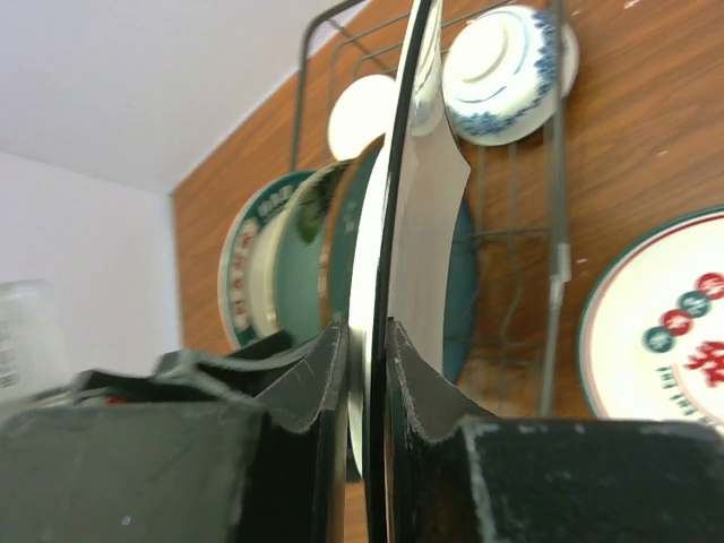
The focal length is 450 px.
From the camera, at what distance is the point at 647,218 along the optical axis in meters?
0.33

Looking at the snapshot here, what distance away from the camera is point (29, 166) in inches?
28.08

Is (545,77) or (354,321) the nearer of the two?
(354,321)

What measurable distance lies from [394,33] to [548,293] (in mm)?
361

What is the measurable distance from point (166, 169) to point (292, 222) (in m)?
0.60

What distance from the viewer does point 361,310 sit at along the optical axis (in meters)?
0.13

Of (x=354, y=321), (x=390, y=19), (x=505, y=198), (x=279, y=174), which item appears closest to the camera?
(x=354, y=321)

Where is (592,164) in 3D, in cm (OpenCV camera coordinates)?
(18.2, -9.4, 36.3)

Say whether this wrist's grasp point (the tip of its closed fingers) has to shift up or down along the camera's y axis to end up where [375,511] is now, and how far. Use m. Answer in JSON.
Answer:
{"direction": "down", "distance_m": 0.040}

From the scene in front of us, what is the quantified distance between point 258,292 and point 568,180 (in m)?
0.27

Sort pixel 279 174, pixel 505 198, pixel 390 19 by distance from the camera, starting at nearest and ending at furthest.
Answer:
pixel 505 198 < pixel 390 19 < pixel 279 174

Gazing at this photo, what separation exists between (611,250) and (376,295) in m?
0.29

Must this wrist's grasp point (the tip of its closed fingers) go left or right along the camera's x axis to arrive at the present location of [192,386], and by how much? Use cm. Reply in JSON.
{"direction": "left", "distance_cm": 5.8}

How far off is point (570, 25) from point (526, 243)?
0.20 metres

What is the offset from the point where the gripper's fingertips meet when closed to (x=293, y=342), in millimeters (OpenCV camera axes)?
(-50, 24, 146)

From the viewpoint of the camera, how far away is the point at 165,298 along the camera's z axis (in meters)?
0.81

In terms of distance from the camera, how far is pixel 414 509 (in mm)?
62

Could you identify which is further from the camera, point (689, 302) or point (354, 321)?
point (689, 302)

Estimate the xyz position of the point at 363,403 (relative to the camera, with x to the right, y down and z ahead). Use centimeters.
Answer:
(-0.2, 3.4, 12.0)

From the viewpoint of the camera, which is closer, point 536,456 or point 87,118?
point 536,456

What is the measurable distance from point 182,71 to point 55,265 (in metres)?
0.36

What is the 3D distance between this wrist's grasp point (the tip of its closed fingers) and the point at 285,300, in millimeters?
165

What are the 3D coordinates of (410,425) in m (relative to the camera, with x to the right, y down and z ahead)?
(0.006, 0.022, 0.066)

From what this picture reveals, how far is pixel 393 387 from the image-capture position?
92 millimetres

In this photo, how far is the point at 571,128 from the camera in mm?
378

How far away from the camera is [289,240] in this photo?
310 mm

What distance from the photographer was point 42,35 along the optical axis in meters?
0.52
